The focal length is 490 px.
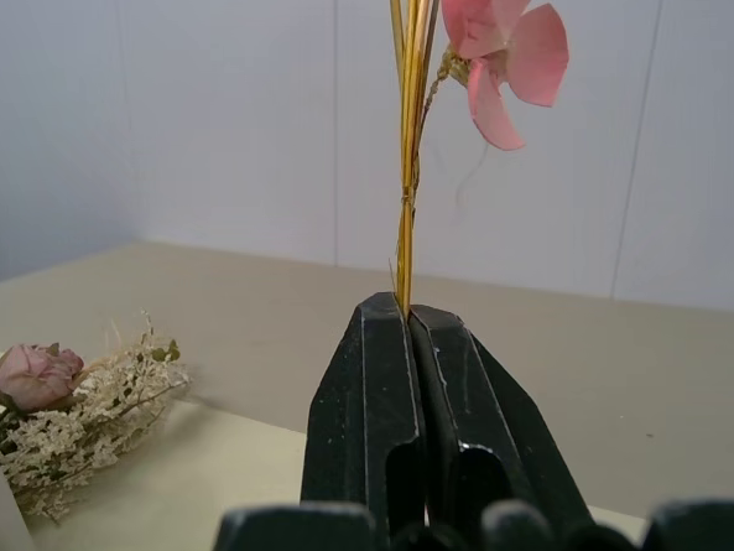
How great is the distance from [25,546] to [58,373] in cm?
16.0

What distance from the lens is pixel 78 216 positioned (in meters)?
0.882

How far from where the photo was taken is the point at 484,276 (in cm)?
66.7

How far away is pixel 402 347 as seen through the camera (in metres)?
0.074

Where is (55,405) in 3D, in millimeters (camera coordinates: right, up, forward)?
(-181, -76, 280)

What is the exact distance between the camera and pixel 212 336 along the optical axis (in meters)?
0.525

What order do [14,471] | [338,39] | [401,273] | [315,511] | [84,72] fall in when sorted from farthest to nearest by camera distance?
[84,72]
[338,39]
[14,471]
[401,273]
[315,511]

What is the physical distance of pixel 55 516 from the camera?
10.88 inches

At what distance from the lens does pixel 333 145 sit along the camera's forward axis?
68.8 centimetres

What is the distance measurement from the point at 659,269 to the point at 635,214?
0.249 ft

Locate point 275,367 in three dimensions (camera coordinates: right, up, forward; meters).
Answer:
(-0.087, -0.087, 0.464)

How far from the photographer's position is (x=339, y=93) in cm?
65.7

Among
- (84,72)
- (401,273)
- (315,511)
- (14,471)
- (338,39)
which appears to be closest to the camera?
(315,511)

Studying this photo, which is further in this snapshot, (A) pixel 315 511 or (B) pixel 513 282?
(B) pixel 513 282

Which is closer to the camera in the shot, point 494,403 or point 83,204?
point 494,403

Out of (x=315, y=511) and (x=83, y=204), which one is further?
(x=83, y=204)

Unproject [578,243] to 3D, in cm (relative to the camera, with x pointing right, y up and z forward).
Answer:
(26.8, 4.1, 61.7)

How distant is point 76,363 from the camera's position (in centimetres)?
31.0

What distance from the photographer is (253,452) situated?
34.3 cm

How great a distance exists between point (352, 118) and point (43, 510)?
21.59 inches

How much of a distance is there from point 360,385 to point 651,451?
36.9cm

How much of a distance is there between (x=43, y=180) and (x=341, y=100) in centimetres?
60.1

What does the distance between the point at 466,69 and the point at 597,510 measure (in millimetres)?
296
